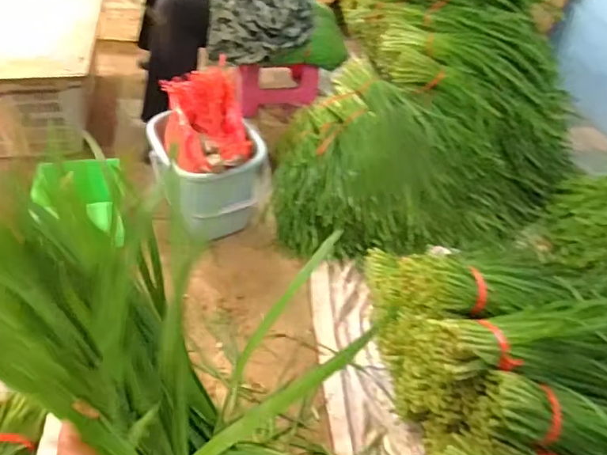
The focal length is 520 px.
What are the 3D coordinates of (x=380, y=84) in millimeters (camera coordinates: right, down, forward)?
(193, -388, 1438)

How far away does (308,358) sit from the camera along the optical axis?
1.12m

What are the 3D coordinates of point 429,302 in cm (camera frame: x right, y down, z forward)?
(19.9, 12.3, 92.6)

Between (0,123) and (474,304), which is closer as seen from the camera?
(474,304)

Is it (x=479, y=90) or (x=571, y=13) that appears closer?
(x=479, y=90)

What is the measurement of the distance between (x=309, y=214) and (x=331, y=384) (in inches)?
16.89

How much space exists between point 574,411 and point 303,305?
549 mm

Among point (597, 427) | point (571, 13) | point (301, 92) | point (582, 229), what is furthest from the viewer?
point (571, 13)

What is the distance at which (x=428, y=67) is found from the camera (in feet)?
4.74

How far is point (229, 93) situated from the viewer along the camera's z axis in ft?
4.06

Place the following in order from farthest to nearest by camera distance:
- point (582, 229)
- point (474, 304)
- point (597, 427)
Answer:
point (582, 229) → point (474, 304) → point (597, 427)

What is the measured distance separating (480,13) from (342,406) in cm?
110.6

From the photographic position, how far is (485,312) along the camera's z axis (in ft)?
3.18

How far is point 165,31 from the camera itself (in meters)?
1.38

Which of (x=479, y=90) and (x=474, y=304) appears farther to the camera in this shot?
(x=479, y=90)

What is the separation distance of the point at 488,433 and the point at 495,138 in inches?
34.39

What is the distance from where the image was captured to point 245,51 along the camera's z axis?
1470 mm

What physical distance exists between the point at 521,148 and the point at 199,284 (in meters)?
0.94

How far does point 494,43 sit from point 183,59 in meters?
0.83

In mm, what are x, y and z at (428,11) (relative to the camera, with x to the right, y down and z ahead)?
(357, -649, 1617)

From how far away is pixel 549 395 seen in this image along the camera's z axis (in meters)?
0.84

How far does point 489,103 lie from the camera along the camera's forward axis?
144.8cm

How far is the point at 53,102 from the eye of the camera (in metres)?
1.39
